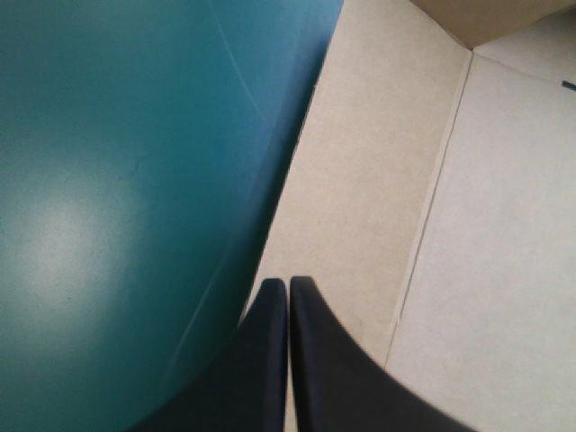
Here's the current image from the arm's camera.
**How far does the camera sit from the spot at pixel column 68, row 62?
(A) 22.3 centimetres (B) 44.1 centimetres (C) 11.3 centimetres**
A

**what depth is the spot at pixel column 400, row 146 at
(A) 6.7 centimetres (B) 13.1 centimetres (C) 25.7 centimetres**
C

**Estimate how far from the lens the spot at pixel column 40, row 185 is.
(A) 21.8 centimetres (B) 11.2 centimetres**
A

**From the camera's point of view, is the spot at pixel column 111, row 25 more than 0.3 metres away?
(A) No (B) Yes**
A

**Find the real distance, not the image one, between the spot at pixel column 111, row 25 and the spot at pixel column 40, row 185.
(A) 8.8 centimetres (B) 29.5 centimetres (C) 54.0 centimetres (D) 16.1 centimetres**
A

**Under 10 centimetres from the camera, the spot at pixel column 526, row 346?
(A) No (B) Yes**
A

